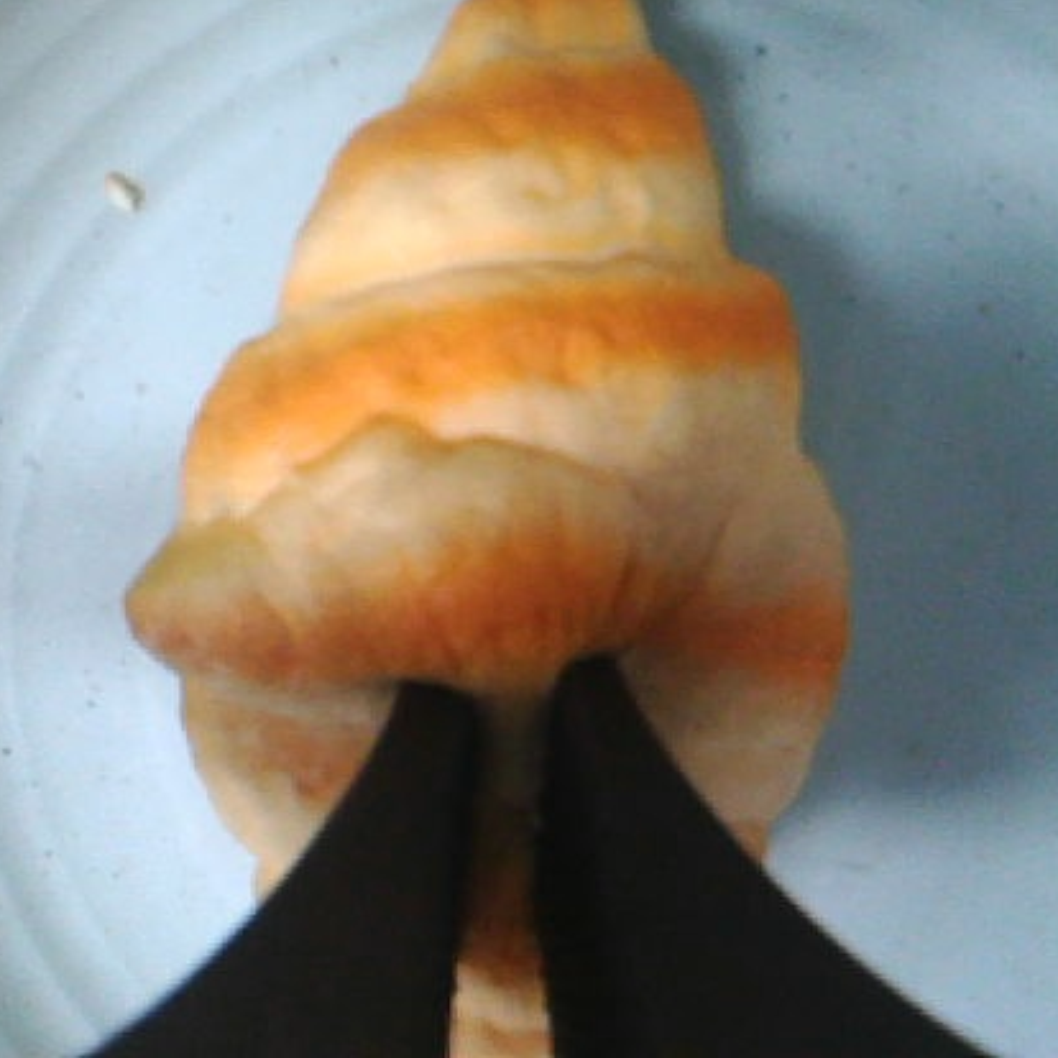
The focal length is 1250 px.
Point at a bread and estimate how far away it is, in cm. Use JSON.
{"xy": [499, 456], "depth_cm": 11.6}
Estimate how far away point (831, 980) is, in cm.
6.7
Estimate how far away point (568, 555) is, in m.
0.113
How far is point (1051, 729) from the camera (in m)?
0.161
